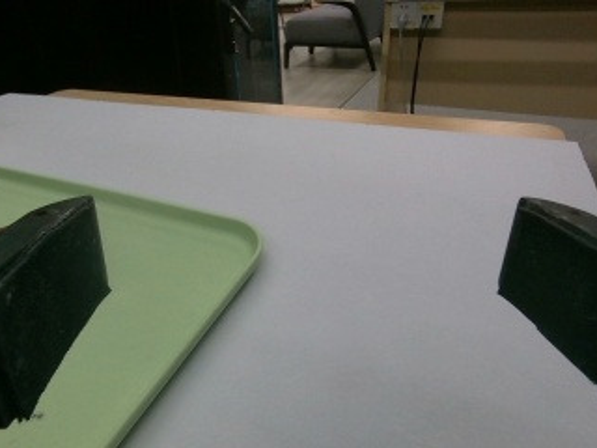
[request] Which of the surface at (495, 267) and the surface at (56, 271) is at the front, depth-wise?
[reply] surface at (56, 271)
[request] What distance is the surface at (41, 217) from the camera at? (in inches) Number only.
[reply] 3.1
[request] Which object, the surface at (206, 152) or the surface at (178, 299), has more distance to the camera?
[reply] surface at (206, 152)
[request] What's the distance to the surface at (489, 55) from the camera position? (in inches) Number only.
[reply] 49.6
